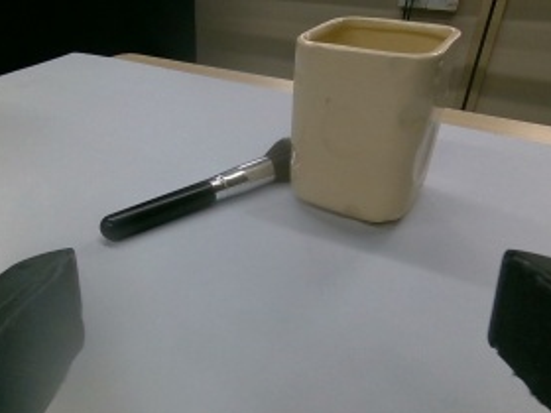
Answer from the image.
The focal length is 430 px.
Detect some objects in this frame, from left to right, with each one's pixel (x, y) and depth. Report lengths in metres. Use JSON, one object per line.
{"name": "black makeup brush", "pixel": [274, 166], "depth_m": 0.317}
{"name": "beige ceramic cup", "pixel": [367, 91], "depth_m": 0.229}

